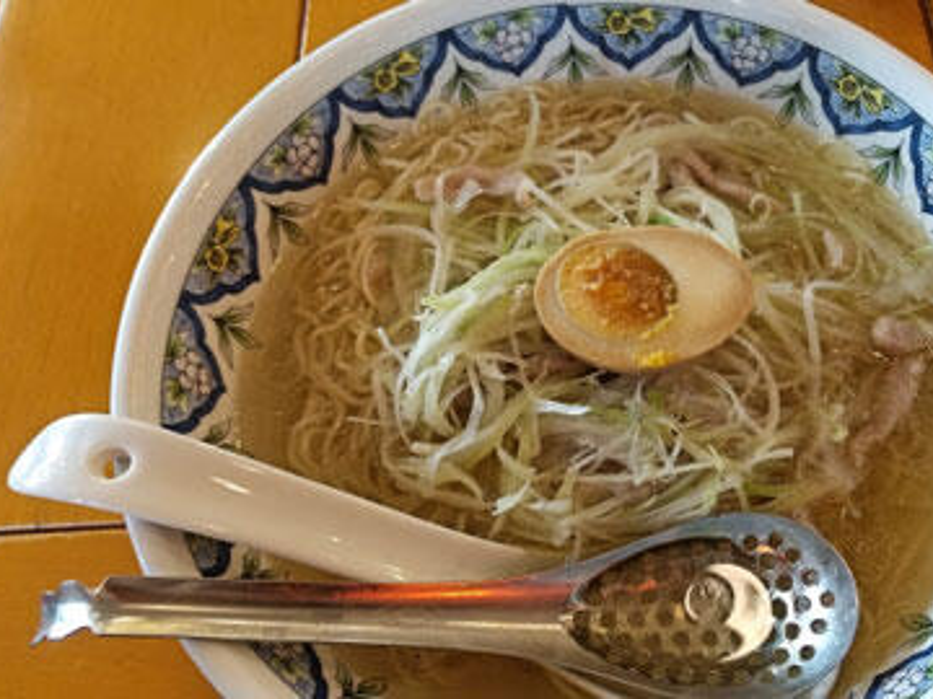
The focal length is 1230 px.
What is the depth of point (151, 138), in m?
0.372
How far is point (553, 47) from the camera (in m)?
0.354
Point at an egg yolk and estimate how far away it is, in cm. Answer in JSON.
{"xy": [618, 291], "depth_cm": 31.0}
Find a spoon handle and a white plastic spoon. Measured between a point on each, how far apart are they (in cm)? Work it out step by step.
Spoon handle: pixel (320, 614), depth ≈ 25.2 cm
White plastic spoon: pixel (247, 503), depth ≈ 26.4 cm
Gap across the image ≈ 2.8 cm
Depth gap = 26.4 - 25.2 = 1.2 cm
Straight-line distance = √(gap across the image² + depth gap²) = √(2.8² + 1.2²) = 3.0 cm
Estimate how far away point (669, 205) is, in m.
0.346
